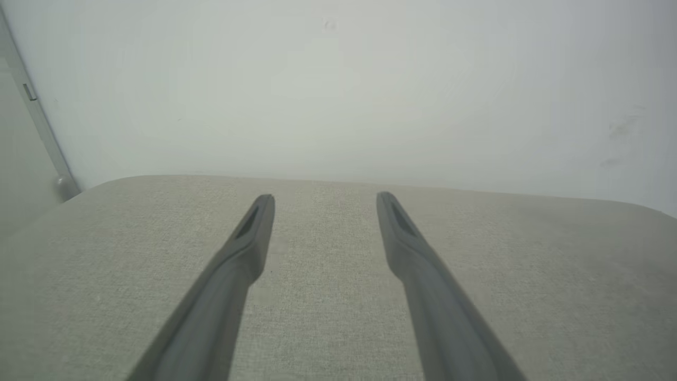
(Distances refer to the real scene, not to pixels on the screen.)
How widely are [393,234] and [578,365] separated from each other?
25.6 cm

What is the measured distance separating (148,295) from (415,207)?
1.120 ft

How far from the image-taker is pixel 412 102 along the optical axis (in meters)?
0.571

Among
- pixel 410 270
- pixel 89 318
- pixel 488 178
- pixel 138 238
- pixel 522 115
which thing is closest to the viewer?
pixel 410 270

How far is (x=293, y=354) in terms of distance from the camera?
19.9 centimetres

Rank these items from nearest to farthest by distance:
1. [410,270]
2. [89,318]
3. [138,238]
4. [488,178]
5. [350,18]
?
[410,270], [89,318], [138,238], [350,18], [488,178]

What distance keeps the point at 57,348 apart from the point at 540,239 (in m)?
0.521

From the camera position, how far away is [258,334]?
210 mm

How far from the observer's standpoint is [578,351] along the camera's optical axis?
210mm

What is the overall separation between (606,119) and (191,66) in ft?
3.148

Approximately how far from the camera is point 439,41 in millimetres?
513

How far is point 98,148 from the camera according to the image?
0.623 meters

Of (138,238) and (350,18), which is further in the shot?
(350,18)

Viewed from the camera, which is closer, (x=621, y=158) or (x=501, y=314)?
(x=501, y=314)

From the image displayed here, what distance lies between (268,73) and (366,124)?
0.237 metres

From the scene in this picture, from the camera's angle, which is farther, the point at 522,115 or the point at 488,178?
the point at 488,178

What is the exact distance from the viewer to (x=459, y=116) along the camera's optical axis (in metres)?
0.586

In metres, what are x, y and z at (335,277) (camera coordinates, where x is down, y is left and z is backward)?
(0.098, 0.002, -0.265)

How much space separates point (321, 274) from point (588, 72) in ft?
2.352

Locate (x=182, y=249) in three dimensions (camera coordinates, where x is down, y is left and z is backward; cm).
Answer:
(7.6, 17.4, -28.7)

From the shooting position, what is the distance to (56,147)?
618 millimetres

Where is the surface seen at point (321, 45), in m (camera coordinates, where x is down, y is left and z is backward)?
(-0.273, 0.031, -0.516)

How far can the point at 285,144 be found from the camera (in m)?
0.614
